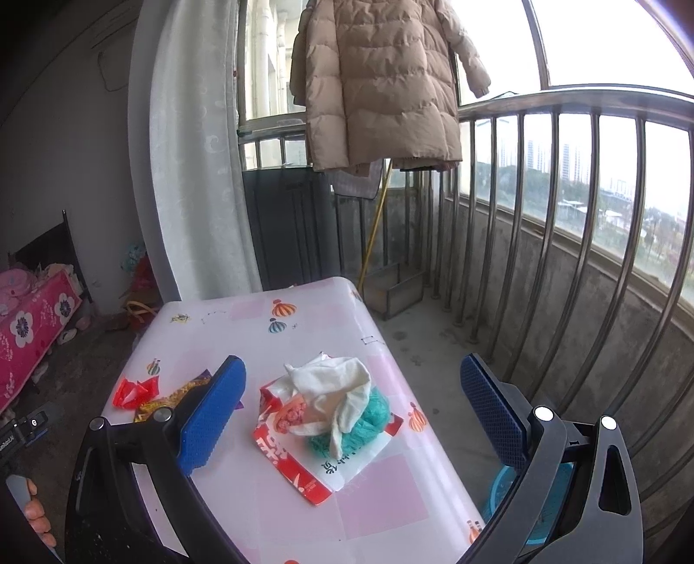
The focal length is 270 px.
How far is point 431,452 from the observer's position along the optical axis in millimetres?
295

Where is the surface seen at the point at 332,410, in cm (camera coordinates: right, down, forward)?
(-2.7, 15.2, 30.5)

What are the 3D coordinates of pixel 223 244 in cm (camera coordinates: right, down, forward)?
(-48.9, -15.6, 91.1)

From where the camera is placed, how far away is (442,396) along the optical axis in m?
0.897

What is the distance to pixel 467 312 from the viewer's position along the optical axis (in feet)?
4.096

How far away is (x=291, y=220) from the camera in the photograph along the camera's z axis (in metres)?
1.032

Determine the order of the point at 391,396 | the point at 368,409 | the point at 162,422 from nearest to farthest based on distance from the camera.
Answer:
1. the point at 162,422
2. the point at 368,409
3. the point at 391,396

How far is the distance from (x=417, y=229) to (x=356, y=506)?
164.1 centimetres

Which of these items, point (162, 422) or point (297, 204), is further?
point (297, 204)

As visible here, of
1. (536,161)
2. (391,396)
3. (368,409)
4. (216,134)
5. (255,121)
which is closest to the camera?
(368,409)

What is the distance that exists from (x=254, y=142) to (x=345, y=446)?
1.612 metres

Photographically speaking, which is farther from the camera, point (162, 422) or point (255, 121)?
point (255, 121)

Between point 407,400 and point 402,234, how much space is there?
59.62 inches

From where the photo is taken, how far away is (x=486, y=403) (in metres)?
0.083

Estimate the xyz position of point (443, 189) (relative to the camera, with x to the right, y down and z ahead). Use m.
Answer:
(0.484, -0.525, 1.325)

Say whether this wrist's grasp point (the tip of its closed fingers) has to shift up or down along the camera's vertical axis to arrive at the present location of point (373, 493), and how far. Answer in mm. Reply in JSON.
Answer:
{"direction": "down", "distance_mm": 209}

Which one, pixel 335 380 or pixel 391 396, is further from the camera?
pixel 391 396

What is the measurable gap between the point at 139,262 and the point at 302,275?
961 mm

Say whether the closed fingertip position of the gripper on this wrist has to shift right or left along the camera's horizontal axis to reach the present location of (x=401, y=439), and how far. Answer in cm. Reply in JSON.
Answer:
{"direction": "right", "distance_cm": 6.2}

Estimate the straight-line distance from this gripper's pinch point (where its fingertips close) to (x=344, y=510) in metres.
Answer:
0.243

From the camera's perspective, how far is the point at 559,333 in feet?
1.968

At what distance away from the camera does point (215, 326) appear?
23.00 inches

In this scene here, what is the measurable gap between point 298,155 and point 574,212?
1442mm

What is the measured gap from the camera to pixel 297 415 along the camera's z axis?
1.029 feet

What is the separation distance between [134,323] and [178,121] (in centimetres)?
104.9

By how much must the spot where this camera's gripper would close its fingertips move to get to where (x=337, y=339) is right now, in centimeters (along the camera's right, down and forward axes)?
(-3.4, 7.0, 39.8)

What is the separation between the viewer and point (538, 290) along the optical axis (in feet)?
2.286
